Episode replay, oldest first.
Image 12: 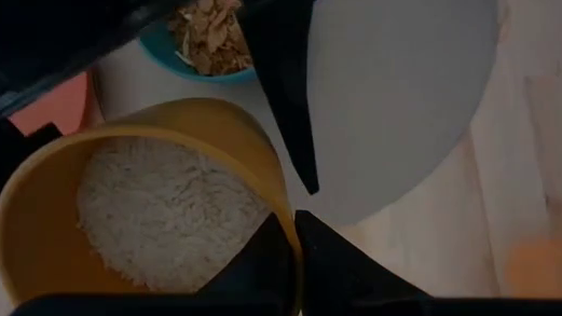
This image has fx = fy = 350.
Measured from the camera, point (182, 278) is 0.127 m away.
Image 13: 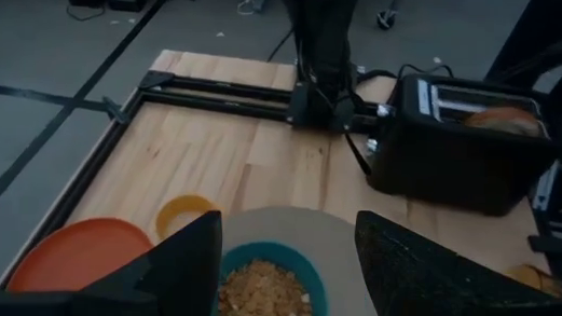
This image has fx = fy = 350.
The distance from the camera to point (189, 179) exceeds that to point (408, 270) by 0.521 m.
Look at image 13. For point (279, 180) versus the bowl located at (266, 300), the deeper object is point (279, 180).
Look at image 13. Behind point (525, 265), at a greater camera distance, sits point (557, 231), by 0.232 m.
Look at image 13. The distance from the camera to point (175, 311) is 0.063 m.
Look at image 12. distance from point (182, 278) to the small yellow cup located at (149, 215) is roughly 0.027 m
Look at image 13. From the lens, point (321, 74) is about 0.575 m away.
